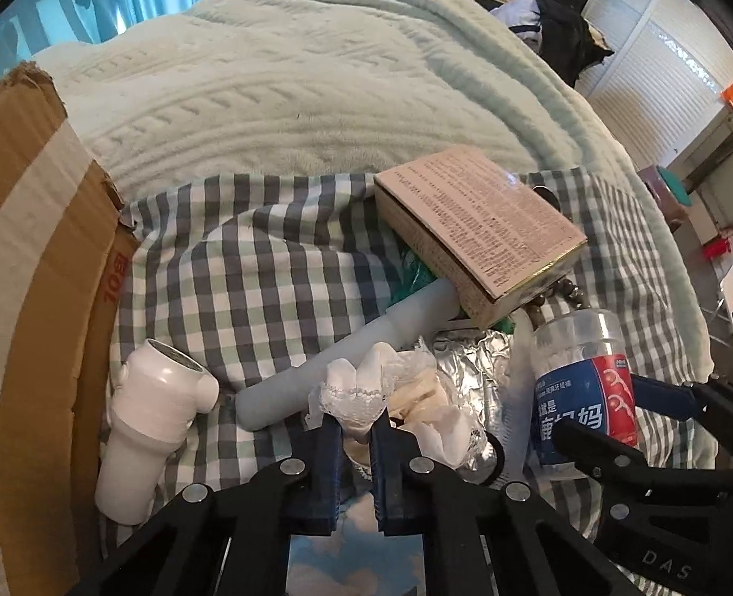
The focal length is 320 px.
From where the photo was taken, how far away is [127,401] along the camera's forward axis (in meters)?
0.104

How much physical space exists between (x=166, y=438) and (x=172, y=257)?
104 millimetres

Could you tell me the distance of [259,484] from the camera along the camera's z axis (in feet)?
0.216

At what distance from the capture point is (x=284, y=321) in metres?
0.171

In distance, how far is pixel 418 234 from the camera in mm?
163

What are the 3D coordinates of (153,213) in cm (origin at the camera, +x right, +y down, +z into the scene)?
(-13.7, -5.8, 16.6)

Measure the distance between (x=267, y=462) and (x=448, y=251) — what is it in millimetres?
131

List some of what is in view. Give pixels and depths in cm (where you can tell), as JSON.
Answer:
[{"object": "cardboard box", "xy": [21, 261]}, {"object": "pale green blanket", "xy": [313, 92], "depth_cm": 19.2}, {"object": "cream lace cloth", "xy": [365, 390]}]

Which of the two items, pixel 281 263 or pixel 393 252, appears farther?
pixel 393 252

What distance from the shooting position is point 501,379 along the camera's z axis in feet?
0.550

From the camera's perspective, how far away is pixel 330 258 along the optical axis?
0.186 meters

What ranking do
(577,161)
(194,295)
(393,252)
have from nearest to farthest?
(194,295), (393,252), (577,161)

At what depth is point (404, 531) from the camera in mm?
60

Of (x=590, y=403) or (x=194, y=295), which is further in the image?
(x=194, y=295)

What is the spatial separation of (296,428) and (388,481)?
9.1cm

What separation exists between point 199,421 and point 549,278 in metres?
0.200

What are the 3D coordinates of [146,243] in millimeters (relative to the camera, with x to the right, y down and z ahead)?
(-137, -37, 161)

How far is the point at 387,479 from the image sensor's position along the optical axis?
7.2 centimetres
